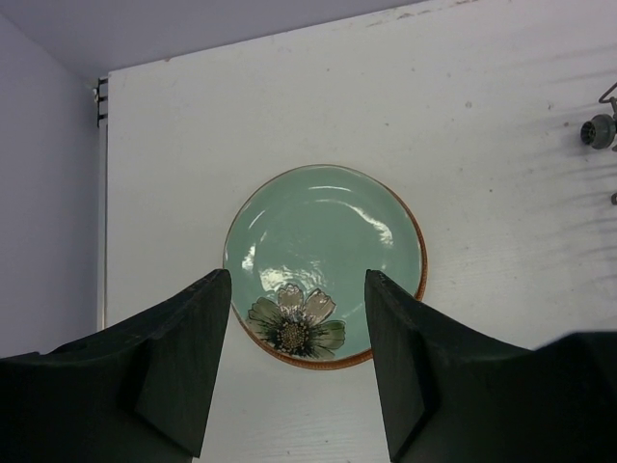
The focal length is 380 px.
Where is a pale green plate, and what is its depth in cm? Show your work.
Pixel: (322, 224)
Edge pixels: (256, 340), (386, 188)
Span in pixels = sqrt((386 - 256)**2 + (340 - 188)**2) = 200 px
Real span ~ 19.6 cm
Depth = focal length * real span / span in pixels = 380 * 19.6 / 200 = 37.2 cm
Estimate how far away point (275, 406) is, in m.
0.39
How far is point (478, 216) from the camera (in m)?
0.40
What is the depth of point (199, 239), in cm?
44.6
